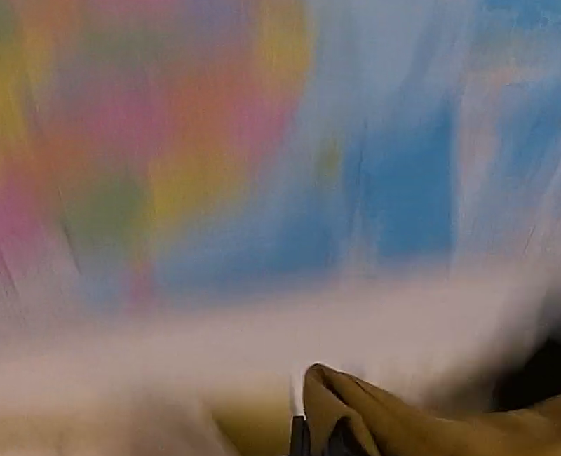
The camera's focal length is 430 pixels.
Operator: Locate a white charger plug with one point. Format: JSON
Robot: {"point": null}
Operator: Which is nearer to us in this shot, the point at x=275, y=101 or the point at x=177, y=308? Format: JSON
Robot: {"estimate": "point at x=275, y=101"}
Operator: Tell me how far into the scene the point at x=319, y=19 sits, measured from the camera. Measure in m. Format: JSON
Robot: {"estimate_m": 0.276}
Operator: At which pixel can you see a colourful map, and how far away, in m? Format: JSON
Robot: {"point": [142, 81], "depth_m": 0.282}
